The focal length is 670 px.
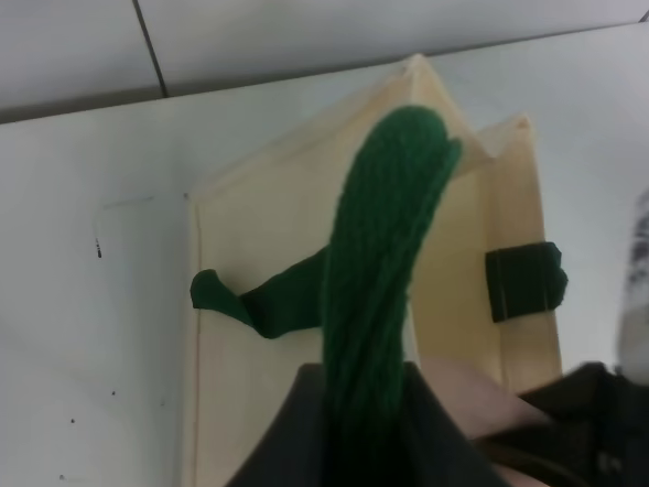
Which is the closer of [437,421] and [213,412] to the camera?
[437,421]

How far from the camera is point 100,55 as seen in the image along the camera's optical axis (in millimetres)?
476

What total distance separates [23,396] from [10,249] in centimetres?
10.5

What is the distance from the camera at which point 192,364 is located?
476mm

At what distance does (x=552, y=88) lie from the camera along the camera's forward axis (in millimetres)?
546

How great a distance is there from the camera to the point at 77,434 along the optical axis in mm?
463

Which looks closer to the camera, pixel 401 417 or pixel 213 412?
pixel 401 417

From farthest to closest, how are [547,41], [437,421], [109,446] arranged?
[547,41], [109,446], [437,421]

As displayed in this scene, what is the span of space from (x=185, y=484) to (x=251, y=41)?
31.6 cm

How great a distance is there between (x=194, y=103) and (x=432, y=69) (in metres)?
0.19

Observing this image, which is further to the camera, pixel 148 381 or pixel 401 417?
pixel 148 381

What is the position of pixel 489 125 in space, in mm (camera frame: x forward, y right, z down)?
(533, 131, -94)

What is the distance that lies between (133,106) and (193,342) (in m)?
0.19

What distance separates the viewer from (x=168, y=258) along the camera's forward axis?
494mm

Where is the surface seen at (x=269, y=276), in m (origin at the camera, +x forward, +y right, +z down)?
(0.454, -0.037, 0.022)

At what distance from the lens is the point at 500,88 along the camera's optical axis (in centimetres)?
54.3

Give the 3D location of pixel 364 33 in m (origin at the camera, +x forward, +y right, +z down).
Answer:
(0.512, 0.030, -0.160)

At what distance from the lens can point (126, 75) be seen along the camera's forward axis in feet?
1.66

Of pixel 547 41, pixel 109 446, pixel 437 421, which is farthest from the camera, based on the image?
pixel 547 41

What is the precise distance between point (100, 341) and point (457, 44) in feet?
1.19

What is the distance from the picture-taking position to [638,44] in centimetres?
56.1

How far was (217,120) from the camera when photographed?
0.52m

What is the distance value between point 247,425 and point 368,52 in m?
0.30
